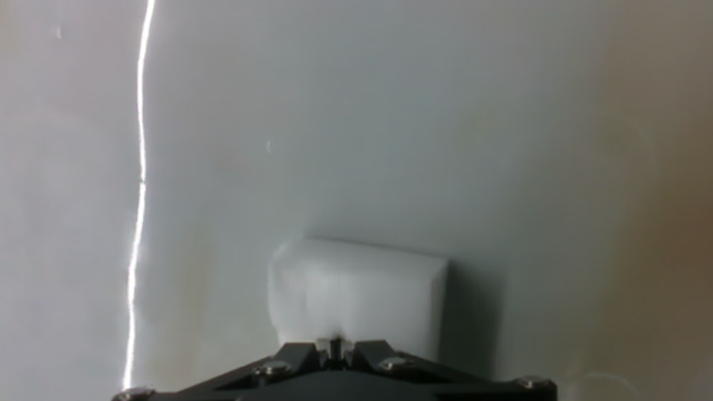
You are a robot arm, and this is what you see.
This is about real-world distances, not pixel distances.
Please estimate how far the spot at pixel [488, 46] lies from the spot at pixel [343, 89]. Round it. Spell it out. Six centimetres
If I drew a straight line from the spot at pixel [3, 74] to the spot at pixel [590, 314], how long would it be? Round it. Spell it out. Twenty-nine centimetres
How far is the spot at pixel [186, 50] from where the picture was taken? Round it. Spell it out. Twenty-seven centimetres
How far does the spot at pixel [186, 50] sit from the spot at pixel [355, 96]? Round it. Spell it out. Eight centimetres
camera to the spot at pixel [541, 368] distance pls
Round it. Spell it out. Twenty-five centimetres
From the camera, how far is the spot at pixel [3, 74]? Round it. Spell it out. Thirty centimetres
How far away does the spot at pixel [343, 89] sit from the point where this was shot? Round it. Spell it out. Twenty-five centimetres
